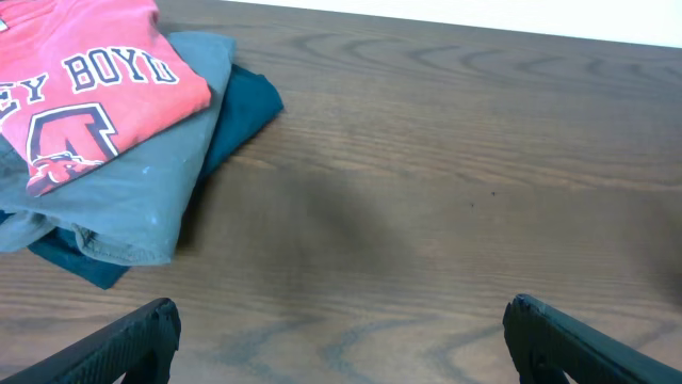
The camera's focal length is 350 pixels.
Operator: Depth comparison between pixel 664,218 and the grey garment @ 140,203: which is farther?
Robot: pixel 664,218
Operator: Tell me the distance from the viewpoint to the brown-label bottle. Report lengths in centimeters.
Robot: Brown-label bottle not found.
Operator: Any coral-red T-shirt in view? Reply YES or NO.
Robot: YES.
